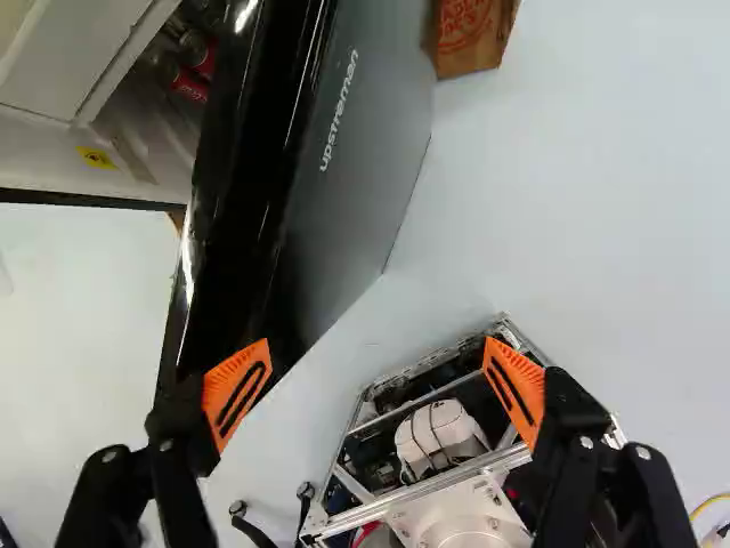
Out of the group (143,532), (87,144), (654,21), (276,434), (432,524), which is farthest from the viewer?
(143,532)

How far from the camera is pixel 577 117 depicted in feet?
2.546

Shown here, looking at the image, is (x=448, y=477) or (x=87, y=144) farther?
(x=448, y=477)

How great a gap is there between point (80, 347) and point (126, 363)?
0.273m

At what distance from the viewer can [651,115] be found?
74.6 centimetres

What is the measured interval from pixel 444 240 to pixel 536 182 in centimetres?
31.9

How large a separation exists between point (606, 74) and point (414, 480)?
3.832ft

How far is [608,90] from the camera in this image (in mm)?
752

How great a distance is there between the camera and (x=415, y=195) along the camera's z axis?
883 millimetres

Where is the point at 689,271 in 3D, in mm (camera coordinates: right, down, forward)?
(945, -43, 798)

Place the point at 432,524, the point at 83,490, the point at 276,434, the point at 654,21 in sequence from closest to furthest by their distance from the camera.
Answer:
the point at 83,490, the point at 432,524, the point at 654,21, the point at 276,434

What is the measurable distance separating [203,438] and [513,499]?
51.1 centimetres

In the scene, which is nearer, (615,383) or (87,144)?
(87,144)

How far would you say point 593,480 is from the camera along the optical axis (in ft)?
0.303

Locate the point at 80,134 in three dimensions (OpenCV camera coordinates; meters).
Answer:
(-0.340, -0.174, 0.300)

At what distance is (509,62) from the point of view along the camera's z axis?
77.8cm

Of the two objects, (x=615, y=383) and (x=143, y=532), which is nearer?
(x=615, y=383)

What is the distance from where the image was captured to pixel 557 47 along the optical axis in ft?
2.468

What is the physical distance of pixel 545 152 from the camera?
0.805 metres

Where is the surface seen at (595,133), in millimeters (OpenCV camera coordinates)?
(634, -440, 776)

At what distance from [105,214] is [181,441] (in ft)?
4.752

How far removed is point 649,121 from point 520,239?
469 mm

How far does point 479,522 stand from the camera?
40.4cm
